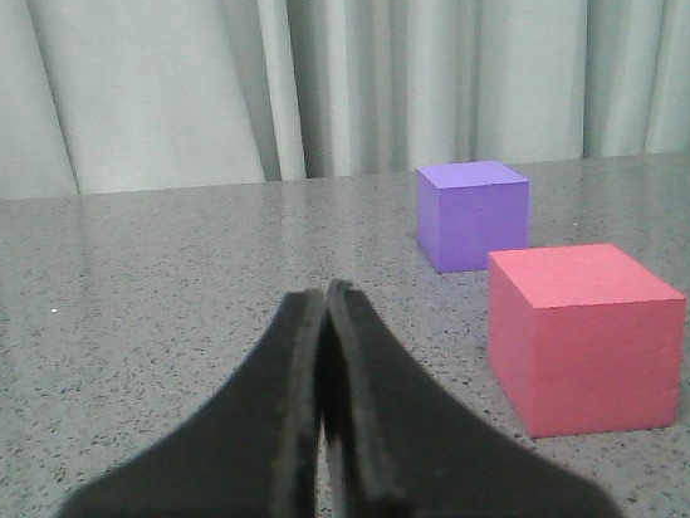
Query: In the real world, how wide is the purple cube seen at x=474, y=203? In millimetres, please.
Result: 78 mm
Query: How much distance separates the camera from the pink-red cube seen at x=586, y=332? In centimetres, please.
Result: 24.3 cm
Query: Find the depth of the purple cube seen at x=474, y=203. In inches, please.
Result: 15.9 in
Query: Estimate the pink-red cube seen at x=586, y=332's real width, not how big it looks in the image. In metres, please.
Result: 0.086 m
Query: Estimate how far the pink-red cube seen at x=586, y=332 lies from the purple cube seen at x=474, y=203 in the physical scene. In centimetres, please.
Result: 16.8 cm
